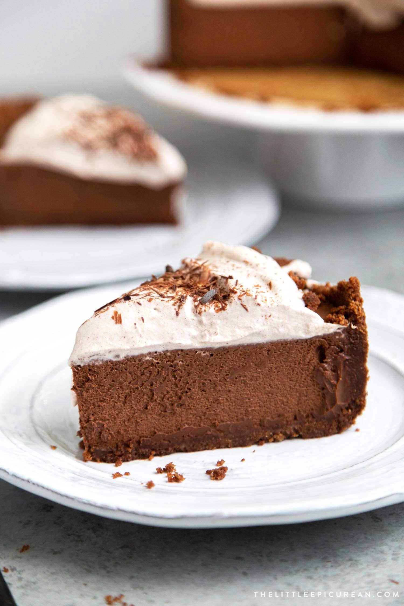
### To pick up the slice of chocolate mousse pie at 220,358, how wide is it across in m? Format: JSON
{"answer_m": 0.077}

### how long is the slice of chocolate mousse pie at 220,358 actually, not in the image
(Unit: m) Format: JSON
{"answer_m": 0.112}

